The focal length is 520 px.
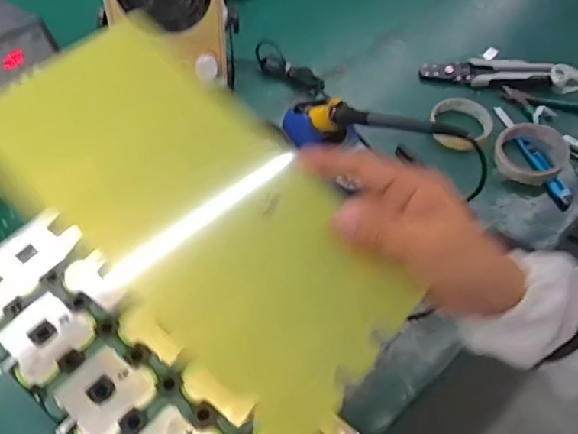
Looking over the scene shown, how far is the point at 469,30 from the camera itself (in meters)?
1.041

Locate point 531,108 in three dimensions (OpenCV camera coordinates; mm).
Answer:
(337, -151, 731)

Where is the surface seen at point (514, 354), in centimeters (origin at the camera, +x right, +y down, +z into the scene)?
(15.4, 9.4, 35.8)

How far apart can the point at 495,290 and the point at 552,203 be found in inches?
15.04

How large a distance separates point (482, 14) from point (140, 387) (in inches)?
36.86

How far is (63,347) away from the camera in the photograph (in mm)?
384

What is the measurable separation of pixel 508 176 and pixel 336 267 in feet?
1.454

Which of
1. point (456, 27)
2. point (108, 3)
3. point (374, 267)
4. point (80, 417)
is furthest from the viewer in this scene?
point (456, 27)

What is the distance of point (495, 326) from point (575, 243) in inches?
43.35

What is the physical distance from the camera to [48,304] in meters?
0.405

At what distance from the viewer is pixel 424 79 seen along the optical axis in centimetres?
77.7

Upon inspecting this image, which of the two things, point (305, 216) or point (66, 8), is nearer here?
point (305, 216)

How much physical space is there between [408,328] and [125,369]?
0.959 ft

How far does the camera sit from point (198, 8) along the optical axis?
0.609m

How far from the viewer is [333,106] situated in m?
0.617

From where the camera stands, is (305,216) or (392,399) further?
(392,399)

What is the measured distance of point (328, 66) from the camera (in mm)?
780

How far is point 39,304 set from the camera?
0.404 meters

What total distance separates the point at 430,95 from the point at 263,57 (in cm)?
25.1

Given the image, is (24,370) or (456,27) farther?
(456,27)

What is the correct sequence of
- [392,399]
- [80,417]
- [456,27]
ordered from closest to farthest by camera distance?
[80,417] → [392,399] → [456,27]

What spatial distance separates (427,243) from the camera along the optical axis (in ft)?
1.047

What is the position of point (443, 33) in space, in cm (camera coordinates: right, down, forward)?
(32.9, -39.2, 111.4)
